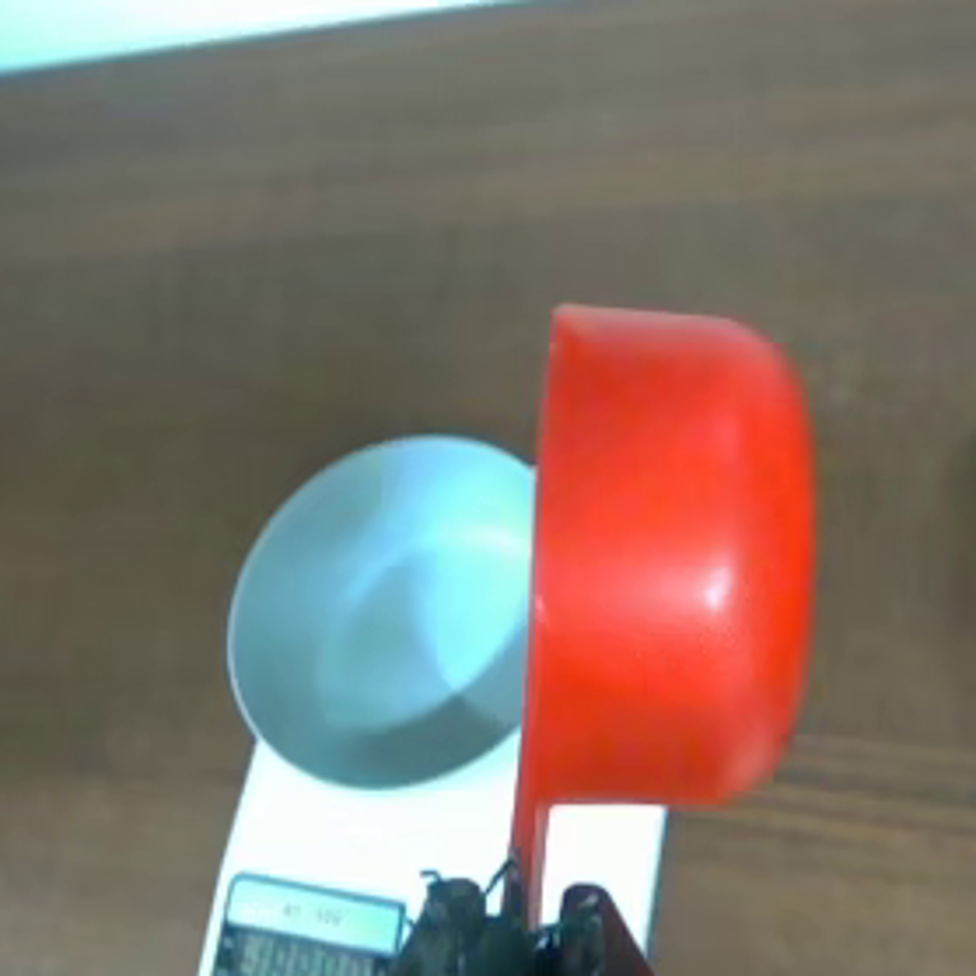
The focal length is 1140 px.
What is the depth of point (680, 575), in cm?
9.4
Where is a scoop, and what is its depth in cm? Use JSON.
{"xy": [669, 617], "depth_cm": 9.4}
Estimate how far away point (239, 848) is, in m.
0.408
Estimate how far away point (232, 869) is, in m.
0.407
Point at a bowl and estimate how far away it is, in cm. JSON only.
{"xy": [383, 578], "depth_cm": 41.8}
